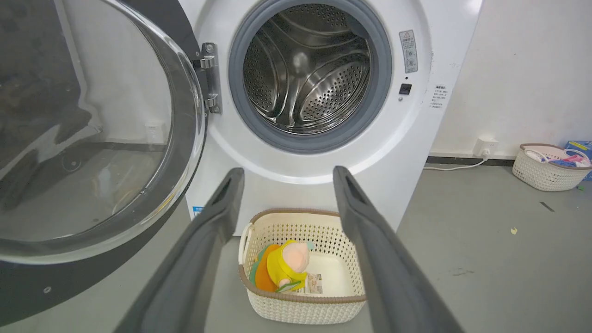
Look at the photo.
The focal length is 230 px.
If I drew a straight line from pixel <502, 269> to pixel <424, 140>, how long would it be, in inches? 20.4 inches
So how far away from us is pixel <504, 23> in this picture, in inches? 33.6 inches
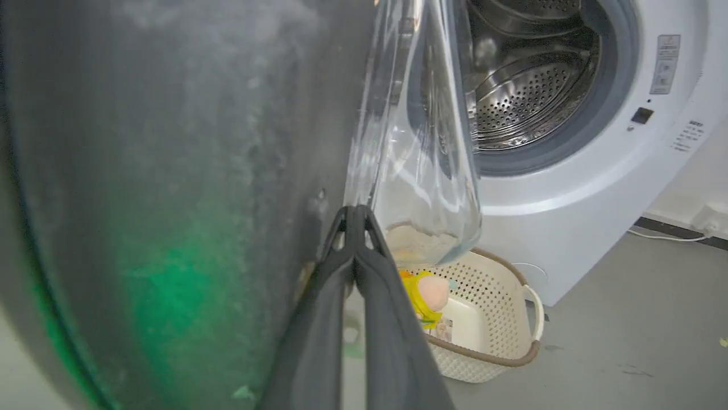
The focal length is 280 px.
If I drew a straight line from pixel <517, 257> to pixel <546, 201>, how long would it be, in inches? 5.6 inches
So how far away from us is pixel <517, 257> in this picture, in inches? 23.2 inches
